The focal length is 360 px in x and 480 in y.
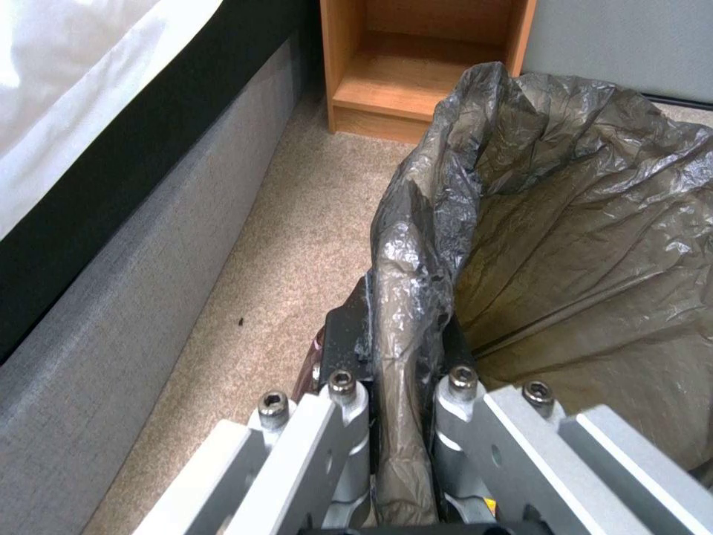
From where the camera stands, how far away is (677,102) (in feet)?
2.88

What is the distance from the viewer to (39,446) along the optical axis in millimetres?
377

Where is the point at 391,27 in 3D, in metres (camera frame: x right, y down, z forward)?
(0.100, -0.516, 1.018)

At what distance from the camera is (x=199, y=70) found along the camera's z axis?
0.51 metres

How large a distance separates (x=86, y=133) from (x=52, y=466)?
27.7 centimetres

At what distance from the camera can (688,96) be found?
0.87m

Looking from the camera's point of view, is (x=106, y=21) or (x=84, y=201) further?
(x=84, y=201)

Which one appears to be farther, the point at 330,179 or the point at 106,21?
the point at 330,179

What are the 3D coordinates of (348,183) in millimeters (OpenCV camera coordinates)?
(-15, -143, 791)

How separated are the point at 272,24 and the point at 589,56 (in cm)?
75.9

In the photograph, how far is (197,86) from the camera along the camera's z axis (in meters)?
0.52

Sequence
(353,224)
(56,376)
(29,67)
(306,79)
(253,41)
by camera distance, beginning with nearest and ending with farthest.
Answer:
1. (29,67)
2. (56,376)
3. (253,41)
4. (353,224)
5. (306,79)

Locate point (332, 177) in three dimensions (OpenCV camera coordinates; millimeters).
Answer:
(-51, -153, 800)

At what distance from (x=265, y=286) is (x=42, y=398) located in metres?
0.33

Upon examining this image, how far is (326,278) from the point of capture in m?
0.66

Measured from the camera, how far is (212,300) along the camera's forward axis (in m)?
0.64

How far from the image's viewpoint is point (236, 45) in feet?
1.91

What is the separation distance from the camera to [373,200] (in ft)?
2.49

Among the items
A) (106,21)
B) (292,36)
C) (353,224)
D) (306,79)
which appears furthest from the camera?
(306,79)

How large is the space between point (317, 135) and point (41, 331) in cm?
62.8

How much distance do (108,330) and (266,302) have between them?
246 millimetres

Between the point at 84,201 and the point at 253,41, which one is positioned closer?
the point at 84,201

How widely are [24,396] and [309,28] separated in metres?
0.83
